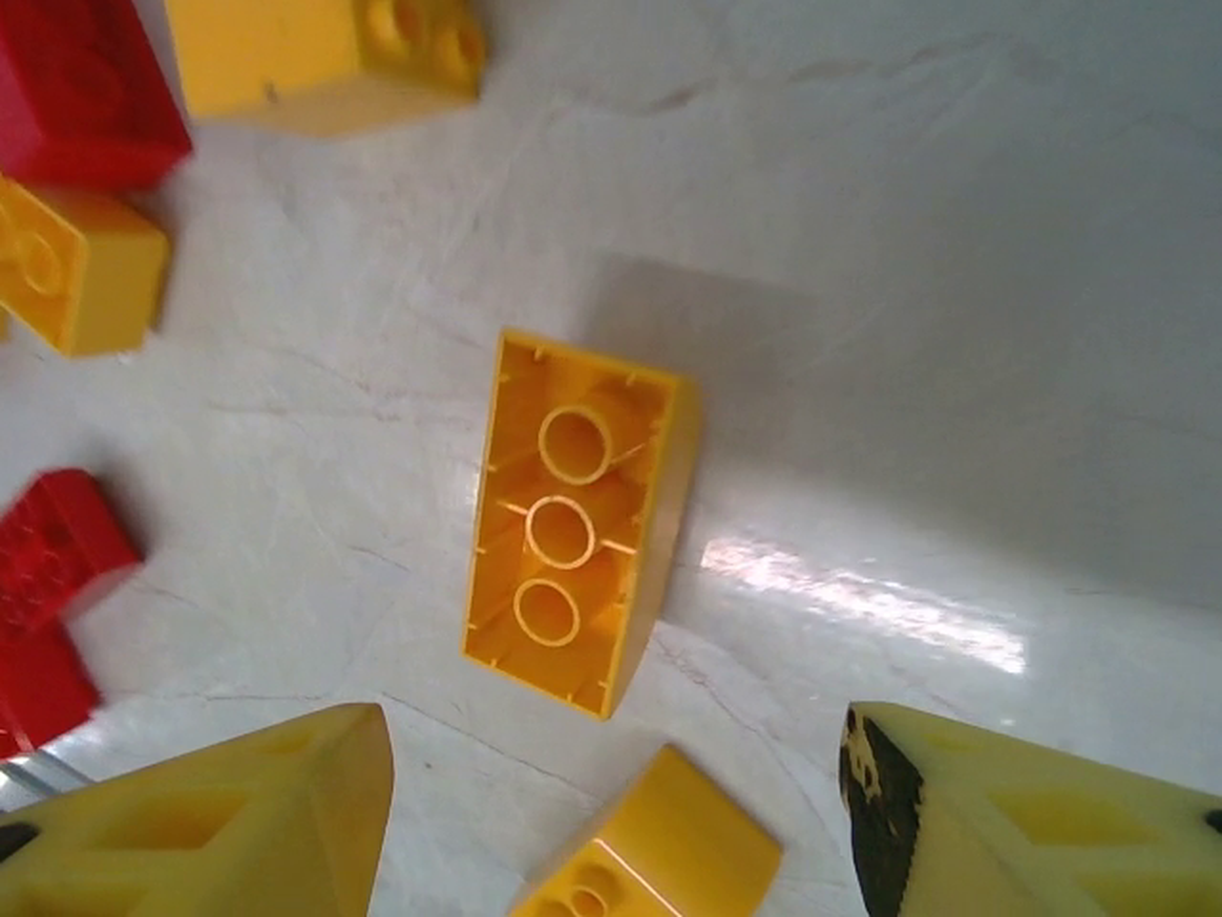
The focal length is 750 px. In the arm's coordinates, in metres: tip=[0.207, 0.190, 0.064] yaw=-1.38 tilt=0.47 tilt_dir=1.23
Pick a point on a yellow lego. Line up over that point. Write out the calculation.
Yellow lego: pixel (319, 67)
Going straight down, the gripper lands at: (728, 587)
Error right in the image ≈ -0.055 m
Error up in the image ≈ 0.088 m
Image right, in the arm's axes = (cos(yaw), sin(yaw)) = (cos(-1.38), sin(-1.38)) = (0.190, -0.982)
Image up, in the arm's axes = (-sin(yaw), cos(yaw)) = (0.982, 0.190)
Move = error right * image right + error up * image up = -0.055 * (0.190, -0.982) + 0.088 * (0.982, 0.190) = (0.076, 0.071) m
Goal = tip + move = (0.207, 0.190) + (0.076, 0.071) = (0.283, 0.261) m
Distance to move = sqrt(0.076^2 + 0.071^2) = 0.104 m
Lined up before moving (within 0.02 m)? 0.104 >= 0.02, so no
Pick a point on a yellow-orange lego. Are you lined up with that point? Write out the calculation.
Yellow-orange lego: pixel (592, 444)
Going straight down, the gripper lands at: (728, 587)
Error right in the image ≈ -0.018 m
Error up in the image ≈ 0.030 m
Image right, in the arm's axes = (cos(yaw), sin(yaw)) = (cos(-1.38), sin(-1.38)) = (0.190, -0.982)
Image up, in the arm's axes = (-sin(yaw), cos(yaw)) = (0.982, 0.190)
Move = error right * image right + error up * image up = -0.018 * (0.190, -0.982) + 0.030 * (0.982, 0.190) = (0.026, 0.023) m
Goal = tip + move = (0.207, 0.190) + (0.026, 0.023) = (0.233, 0.213) m
Distance to move = sqrt(0.026^2 + 0.023^2) = 0.035 m
Lined up (within 0.02 m)? 0.035 >= 0.02, so no
